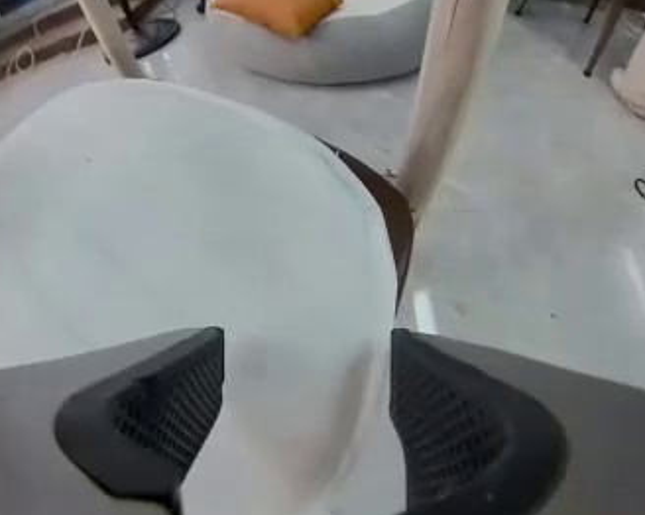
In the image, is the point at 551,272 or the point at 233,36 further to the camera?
the point at 233,36

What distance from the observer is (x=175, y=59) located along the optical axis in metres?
1.010

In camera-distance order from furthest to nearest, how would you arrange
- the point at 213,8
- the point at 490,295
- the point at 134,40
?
the point at 134,40
the point at 213,8
the point at 490,295

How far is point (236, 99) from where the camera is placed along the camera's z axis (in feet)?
2.819

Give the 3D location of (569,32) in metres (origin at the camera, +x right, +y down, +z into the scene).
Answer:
(1.327, -1.063, 1.012)

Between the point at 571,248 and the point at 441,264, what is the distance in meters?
0.348

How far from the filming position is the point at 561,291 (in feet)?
1.945

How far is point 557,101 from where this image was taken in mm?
814

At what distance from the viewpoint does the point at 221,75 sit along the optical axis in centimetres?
92.6

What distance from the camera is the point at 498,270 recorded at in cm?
62.1

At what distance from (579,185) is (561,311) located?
38.0cm

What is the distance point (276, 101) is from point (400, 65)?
1.349ft

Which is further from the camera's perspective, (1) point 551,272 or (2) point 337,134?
(2) point 337,134

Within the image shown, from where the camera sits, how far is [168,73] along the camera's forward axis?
97.2 centimetres

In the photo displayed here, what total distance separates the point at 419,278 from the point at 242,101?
74.8 centimetres

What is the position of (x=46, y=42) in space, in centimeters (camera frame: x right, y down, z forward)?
(-181.1, -126.8, 114.3)

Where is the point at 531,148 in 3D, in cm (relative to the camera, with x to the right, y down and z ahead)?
(61.8, -28.5, 73.7)

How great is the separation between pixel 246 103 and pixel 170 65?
526 millimetres

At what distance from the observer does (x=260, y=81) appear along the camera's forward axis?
0.886 metres

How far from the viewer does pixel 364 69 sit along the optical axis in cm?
76.4

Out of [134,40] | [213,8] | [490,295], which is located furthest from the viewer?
[134,40]

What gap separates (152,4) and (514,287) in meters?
2.332

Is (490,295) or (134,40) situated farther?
(134,40)
